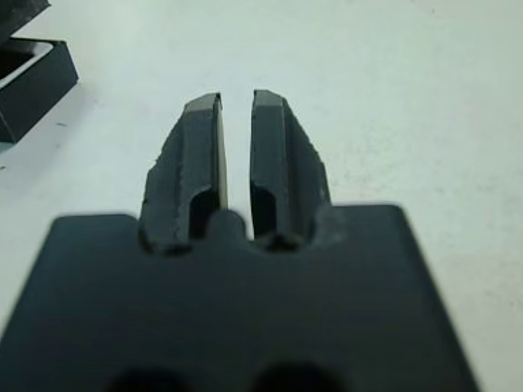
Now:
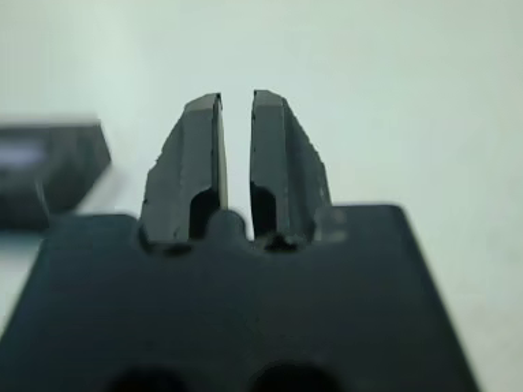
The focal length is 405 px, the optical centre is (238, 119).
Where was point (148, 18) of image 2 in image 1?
out of view
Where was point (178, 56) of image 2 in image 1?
out of view
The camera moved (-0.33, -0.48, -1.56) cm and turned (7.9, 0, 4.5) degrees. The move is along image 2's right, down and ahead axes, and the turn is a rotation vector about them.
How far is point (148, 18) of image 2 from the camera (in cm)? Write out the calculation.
Same point in image 1: out of view, so can't triangulate
Depth by eye ≈ 46.0 cm
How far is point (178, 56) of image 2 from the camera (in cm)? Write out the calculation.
Same point in image 1: out of view, so can't triangulate
Depth by eye ≈ 34.3 cm
